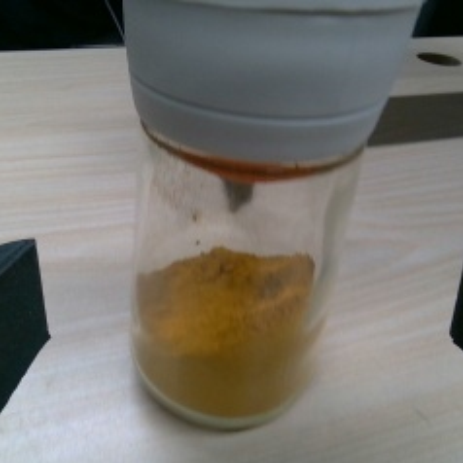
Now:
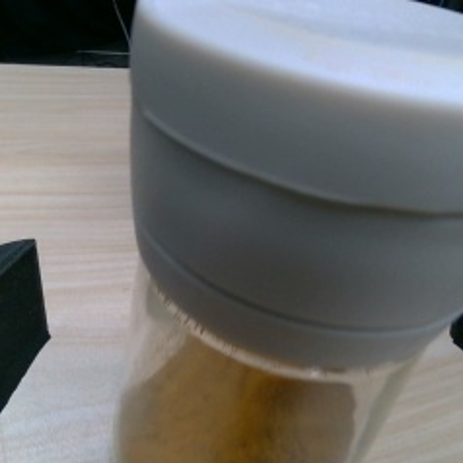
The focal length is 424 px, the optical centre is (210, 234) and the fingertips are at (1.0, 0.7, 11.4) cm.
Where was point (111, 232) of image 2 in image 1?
[118, 183]
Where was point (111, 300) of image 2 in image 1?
[123, 235]
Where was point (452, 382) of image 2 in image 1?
[430, 281]
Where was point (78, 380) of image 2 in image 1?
[98, 297]
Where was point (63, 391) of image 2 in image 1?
[86, 305]
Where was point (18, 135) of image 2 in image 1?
[26, 110]
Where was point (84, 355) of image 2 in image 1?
[102, 277]
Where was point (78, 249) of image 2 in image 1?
[90, 198]
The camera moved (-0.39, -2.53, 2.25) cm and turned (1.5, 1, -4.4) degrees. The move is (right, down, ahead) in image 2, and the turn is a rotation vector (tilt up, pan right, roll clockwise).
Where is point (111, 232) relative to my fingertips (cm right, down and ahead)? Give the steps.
Match in image 1: (118, 183)
Lens distortion: small
Corrected for the turn = (118, 183) rotated by (-1.5, -1, 4.4) degrees = (114, 187)
Disparity in y = 187 − 232 = -45 px
Pixels from centre = 187 − 234 = -47 px
Depth = (focal length × move down − pixels from centre × move ahead) ÷ disparity = (424 × (-2.53) − (-47) × 2.25) ÷ (-45) = (-1072.72 − (-105.75)) ÷ (-45) = -966.97 ÷ (-45) = 21.5 cm
Right of the camera = (x − centre x) × depth ÷ focal length = (111 − 210) × 21.5 ÷ 424 = -5.0 cm
Down from the camera = (y − centre y) × depth ÷ focal length = (232 − 234) × 21.5 ÷ 424 = -0.1 cm
From the fingertips = (right, down, depth) − fingertips = (-5.0, -0.1, 21.5) − (1.0, 0.7, 11.4) = (-6.0, -0.8, 10.1) cm
Is that point where the fingertips would close? no
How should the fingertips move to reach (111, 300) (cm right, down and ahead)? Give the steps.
Match in image 1: (123, 235)
Lens distortion: small
Corrected for the turn = (123, 235) rotated by (-1.5, -1, 4.4) degrees = (115, 239)
Disparity in y = 239 − 300 = -61 px
Pixels from centre = 239 − 234 = 5 px
Depth = (focal length × move down − pixels from centre × move ahead) ÷ disparity = (424 × (-2.53) − 5 × 2.25) ÷ (-61) = (-1072.72 − 11.25) ÷ (-61) = -1083.97 ÷ (-61) = 17.8 cm
Right of the camera = (x − centre x) × depth ÷ focal length = (111 − 210) × 17.8 ÷ 424 = -4.2 cm
Down from the camera = (y − centre y) × depth ÷ focal length = (300 − 234) × 17.8 ÷ 424 = 2.8 cm
From the fingertips = (right, down, depth) − fingertips = (-4.2, 2.8, 17.8) − (1.0, 0.7, 11.4) = (-5.2, 2.1, 6.4) cm
Is that point where the fingertips would close? no
